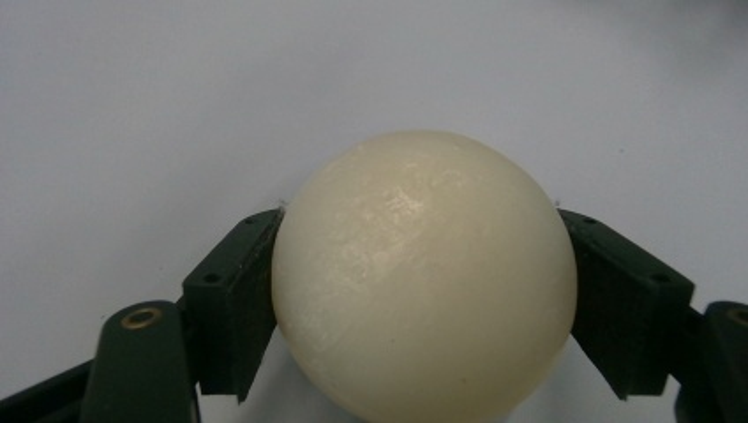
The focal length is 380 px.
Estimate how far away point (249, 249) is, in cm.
7.7
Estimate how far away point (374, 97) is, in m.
0.14
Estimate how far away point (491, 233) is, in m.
0.07
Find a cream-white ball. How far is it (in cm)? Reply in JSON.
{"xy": [424, 268], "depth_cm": 7.0}
